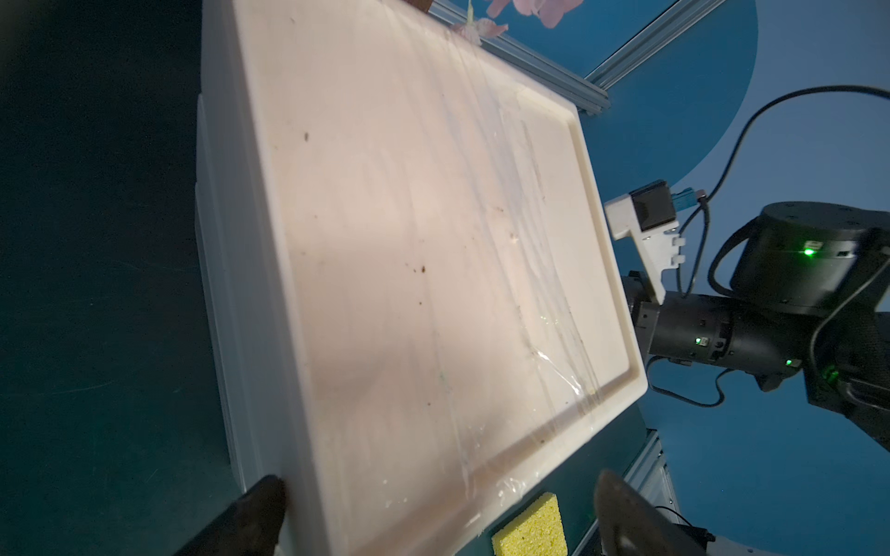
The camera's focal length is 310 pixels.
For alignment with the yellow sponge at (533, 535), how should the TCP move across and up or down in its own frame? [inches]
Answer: The alignment correction needed for the yellow sponge at (533, 535) in the gripper's own frame is 4.6 in to the right and 13.2 in down.
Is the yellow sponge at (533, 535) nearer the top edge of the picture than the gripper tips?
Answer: No.
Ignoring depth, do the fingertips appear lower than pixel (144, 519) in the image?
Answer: No.
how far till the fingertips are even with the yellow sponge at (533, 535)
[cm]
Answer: 16.0 cm or so.
